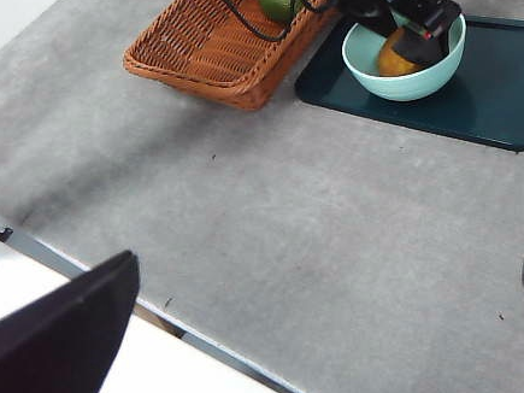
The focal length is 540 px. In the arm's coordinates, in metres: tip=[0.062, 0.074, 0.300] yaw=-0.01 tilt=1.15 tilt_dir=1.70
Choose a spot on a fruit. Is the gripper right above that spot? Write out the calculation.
Fruit: pixel (395, 59)
Where the gripper would land: below the image
Error right in the image ≈ -0.005 m
Error up in the image ≈ 0.350 m
Image right, in the arm's axes = (cos(yaw), sin(yaw)) = (cos(-0.01), sin(-0.01)) = (1.000, -0.010)
Image up, in the arm's axes = (-sin(yaw), cos(yaw)) = (0.010, 1.000)
Move = error right × image right + error up × image up = -0.005 × (1.000, -0.010) + 0.350 × (0.010, 1.000) = (-0.002, 0.350) m
Goal = tip + move = (0.062, 0.074) + (-0.002, 0.350) = (0.060, 0.424) m
Length of the move = √((-0.002)² + 0.350²) = 0.350 m
Lined up (within 0.02 m)? 0.350 ≥ 0.02, so no
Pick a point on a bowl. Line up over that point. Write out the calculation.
Bowl: pixel (400, 83)
Where the gripper would land: below the image
Error right in the image ≈ -0.004 m
Error up in the image ≈ 0.313 m
Image right, in the arm's axes = (cos(yaw), sin(yaw)) = (cos(-0.01), sin(-0.01)) = (1.000, -0.010)
Image up, in the arm's axes = (-sin(yaw), cos(yaw)) = (0.010, 1.000)
Move = error right × image right + error up × image up = -0.004 × (1.000, -0.010) + 0.313 × (0.010, 1.000) = (-0.001, 0.313) m
Goal = tip + move = (0.062, 0.074) + (-0.001, 0.313) = (0.061, 0.387) m
Length of the move = √((-0.001)² + 0.313²) = 0.313 m
Lined up before moving (within 0.02 m)? 0.313 ≥ 0.02, so no
